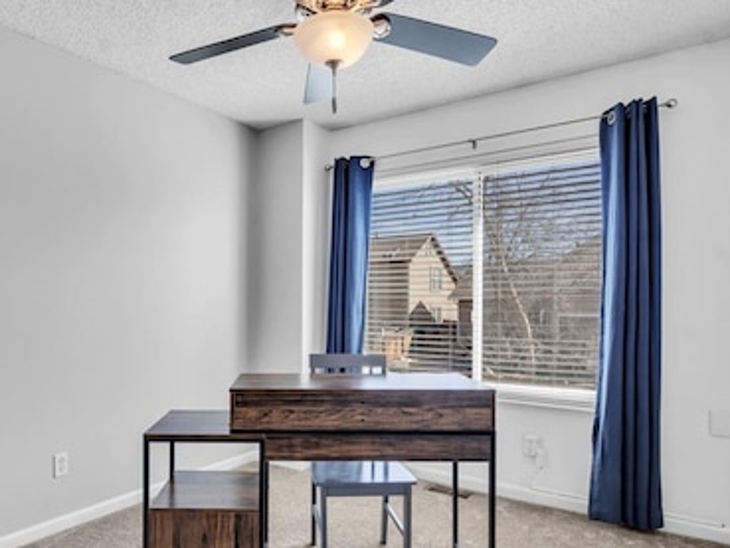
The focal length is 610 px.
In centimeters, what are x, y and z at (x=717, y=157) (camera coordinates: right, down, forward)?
(165, -55, 318)

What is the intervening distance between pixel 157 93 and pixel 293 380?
6.81 feet

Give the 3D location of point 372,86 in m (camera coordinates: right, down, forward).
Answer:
(0.03, -1.07, 3.59)

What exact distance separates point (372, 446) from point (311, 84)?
146 cm

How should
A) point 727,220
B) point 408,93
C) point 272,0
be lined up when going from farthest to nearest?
point 408,93, point 727,220, point 272,0

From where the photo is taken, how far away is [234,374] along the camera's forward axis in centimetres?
413

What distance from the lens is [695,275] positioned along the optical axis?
3.20 m

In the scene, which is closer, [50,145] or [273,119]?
[50,145]

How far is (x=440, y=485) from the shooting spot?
149 inches

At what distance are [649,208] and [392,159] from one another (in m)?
1.59

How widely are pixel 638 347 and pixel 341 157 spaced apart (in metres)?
2.23

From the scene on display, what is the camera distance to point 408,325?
4.15 meters

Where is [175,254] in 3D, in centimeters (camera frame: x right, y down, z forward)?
(-118, -12, 363)

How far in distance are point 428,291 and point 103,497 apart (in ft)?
7.67

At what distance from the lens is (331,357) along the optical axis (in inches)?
121

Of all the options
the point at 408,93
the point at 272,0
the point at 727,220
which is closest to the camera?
the point at 272,0

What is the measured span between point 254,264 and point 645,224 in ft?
8.05

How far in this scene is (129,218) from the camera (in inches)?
130

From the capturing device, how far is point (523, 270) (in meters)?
3.73

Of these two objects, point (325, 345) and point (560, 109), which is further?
point (325, 345)

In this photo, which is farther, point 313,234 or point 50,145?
point 313,234

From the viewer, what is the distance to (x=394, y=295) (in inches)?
166

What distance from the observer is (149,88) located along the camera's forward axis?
346 cm
